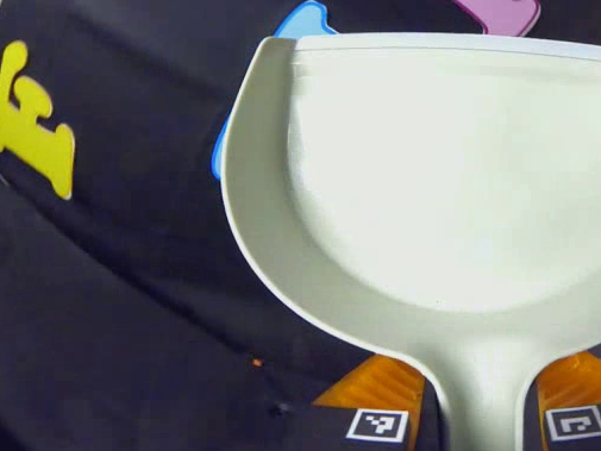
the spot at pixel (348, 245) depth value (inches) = 6.6
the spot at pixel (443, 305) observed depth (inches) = 5.8
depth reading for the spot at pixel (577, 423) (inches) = 2.4
